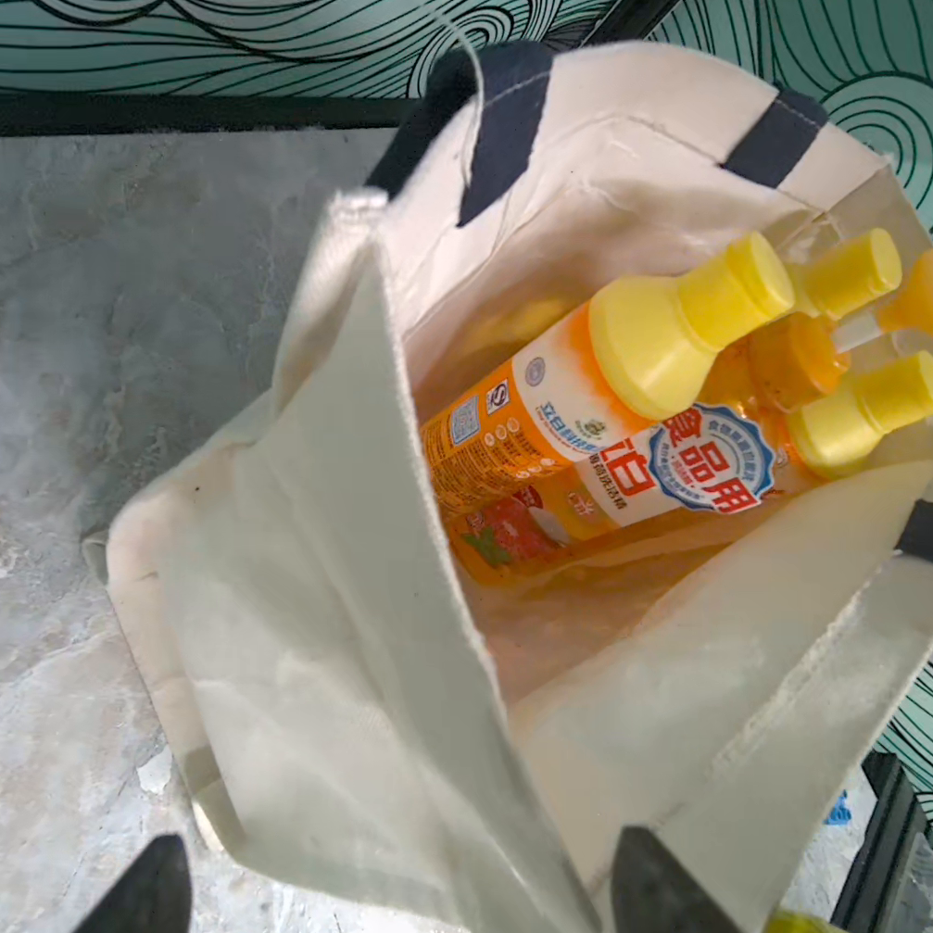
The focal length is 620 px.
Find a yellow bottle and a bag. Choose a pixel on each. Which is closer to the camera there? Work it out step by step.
Yellow bottle: at (612, 371), depth: about 23.4 cm
Bag: at (378, 780), depth: about 16.3 cm
Compare the depths: 16.3 < 23.4
Answer: bag
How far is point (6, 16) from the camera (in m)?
0.325
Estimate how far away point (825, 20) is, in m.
0.504
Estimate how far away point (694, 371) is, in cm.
23.3
